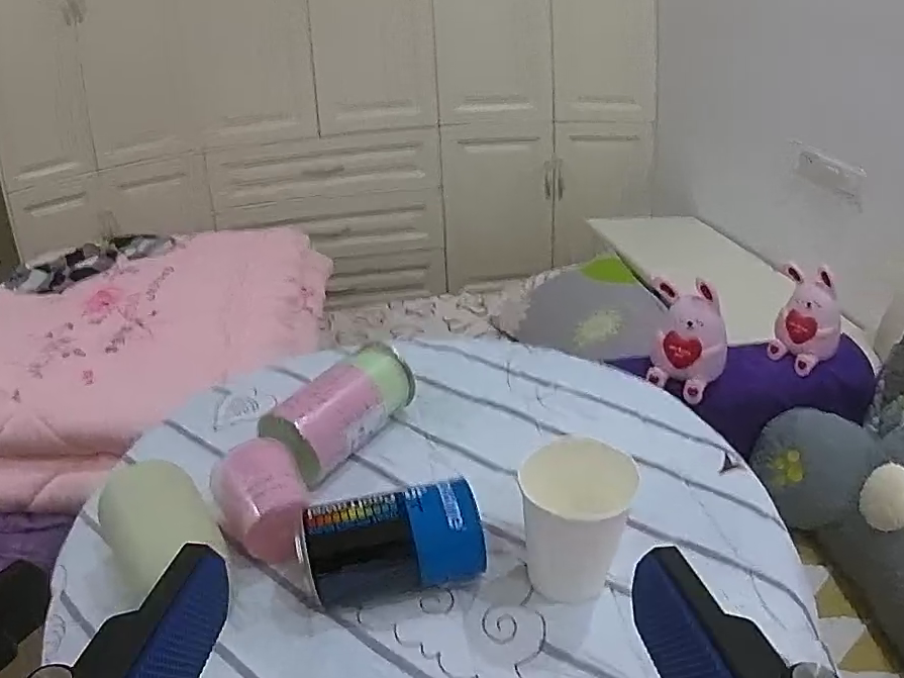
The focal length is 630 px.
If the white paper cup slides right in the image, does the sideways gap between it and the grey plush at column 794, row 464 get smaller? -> yes
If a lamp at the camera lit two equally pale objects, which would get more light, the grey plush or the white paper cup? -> the white paper cup
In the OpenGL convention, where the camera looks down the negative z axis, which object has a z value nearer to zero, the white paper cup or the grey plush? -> the white paper cup
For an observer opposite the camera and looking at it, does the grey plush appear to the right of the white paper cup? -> no
